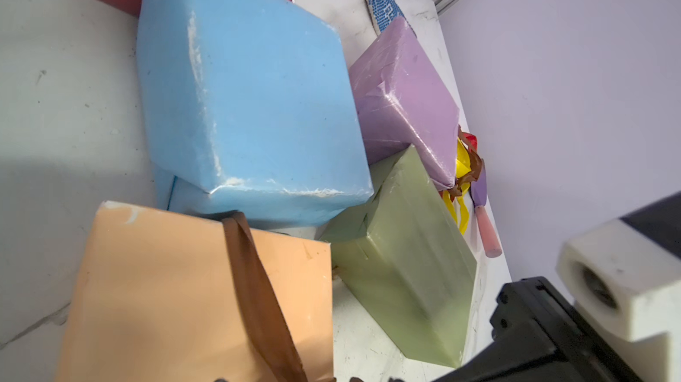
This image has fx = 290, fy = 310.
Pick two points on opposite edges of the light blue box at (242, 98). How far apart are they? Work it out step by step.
True size ≈ 14.1 cm
Edges: (144, 112), (349, 84)
Size in the image = √((349 - 144)² + (112 - 84)²) = 207 px
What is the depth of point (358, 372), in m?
0.278
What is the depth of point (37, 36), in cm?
16.6
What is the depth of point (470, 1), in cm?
66.7
